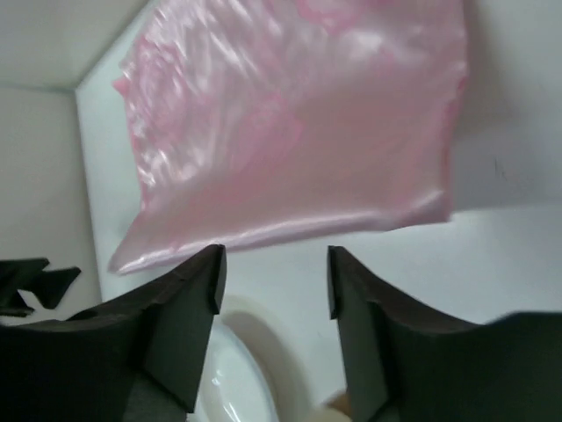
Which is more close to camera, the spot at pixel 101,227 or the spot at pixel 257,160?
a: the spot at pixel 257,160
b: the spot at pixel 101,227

a

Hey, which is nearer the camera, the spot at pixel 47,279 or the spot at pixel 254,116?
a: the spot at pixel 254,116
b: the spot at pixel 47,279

a

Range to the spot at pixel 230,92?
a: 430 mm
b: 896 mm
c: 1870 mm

a

